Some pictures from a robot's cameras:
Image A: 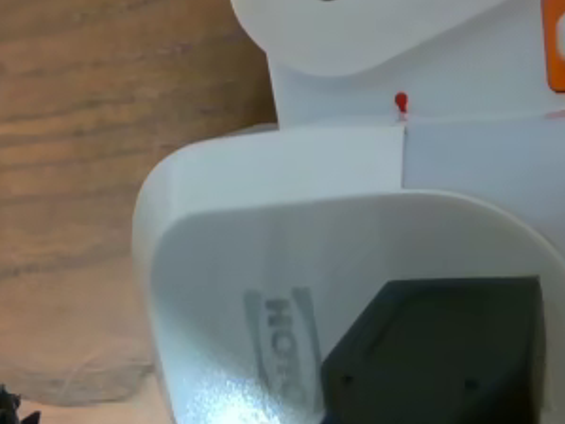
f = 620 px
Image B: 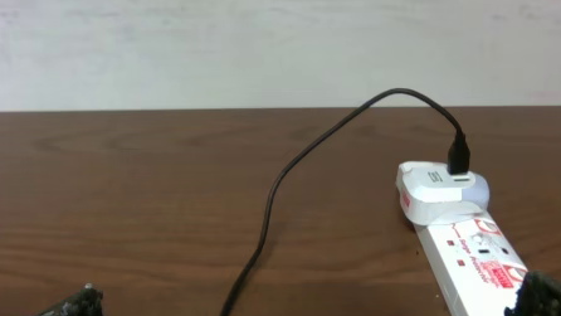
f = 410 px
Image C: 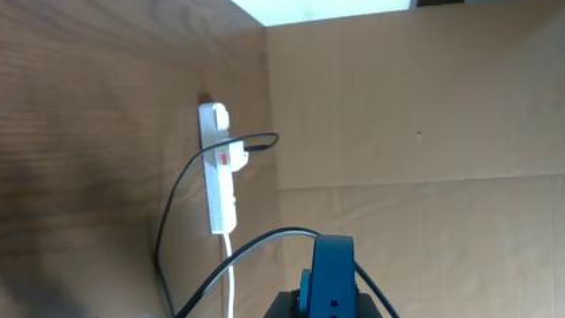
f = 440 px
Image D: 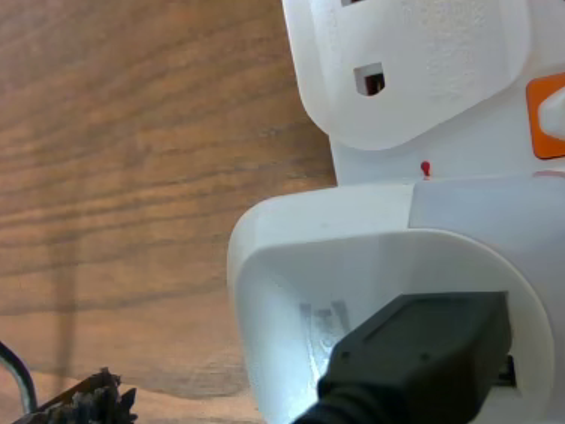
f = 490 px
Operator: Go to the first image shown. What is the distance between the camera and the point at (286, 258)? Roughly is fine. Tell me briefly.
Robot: That's 3 inches.
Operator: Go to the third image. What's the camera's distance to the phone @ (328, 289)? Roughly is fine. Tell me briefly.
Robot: 3 inches, roughly.
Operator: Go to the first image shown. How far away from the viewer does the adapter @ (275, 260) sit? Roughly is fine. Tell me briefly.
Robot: Somewhere near 3 inches.
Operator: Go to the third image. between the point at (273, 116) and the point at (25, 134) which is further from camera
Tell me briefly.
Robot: The farther one is the point at (273, 116).
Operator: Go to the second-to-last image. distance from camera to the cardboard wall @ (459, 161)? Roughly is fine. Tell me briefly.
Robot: 39 inches.
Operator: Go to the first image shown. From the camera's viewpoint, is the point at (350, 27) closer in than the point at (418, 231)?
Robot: No.
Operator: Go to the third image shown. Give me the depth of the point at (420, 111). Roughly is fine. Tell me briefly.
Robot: That's 40 inches.
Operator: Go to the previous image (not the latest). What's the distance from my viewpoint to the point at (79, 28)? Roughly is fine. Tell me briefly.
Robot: It's 17 inches away.
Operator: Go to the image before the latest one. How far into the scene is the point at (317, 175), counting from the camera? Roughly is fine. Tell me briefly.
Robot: It's roughly 43 inches from the lens.
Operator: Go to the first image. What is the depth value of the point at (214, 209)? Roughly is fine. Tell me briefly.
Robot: It's 3 inches away.
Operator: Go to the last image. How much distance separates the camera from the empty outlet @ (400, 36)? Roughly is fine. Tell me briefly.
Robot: Its depth is about 4 inches.
